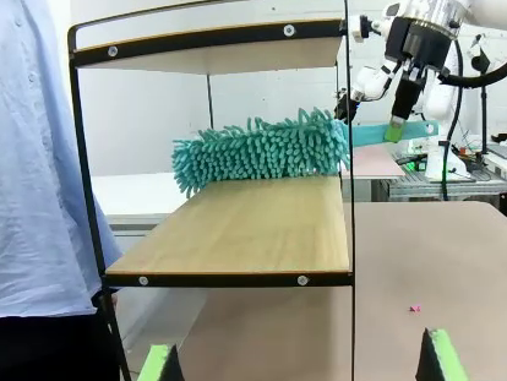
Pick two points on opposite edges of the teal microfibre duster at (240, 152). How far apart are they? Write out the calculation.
True size ≈ 27.3 cm
Endpoints: (173, 162), (347, 137)
Size in pixels = √((347 - 173)² + (162 - 137)²) = 176 px
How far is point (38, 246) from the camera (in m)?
0.495
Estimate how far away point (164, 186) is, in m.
1.499
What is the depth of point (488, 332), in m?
0.498
